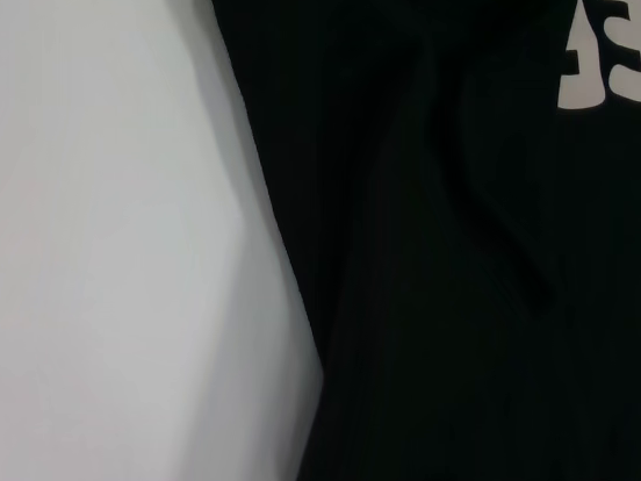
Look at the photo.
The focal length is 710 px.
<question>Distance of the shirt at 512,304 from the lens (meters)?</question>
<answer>around 0.218 m</answer>
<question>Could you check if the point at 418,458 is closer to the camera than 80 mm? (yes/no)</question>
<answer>no</answer>
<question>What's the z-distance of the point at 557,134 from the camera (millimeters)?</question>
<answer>around 244 mm</answer>
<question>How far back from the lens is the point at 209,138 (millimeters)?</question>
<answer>around 183 mm</answer>
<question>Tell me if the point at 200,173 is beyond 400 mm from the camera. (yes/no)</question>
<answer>no</answer>
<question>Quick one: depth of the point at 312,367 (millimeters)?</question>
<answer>around 189 mm</answer>
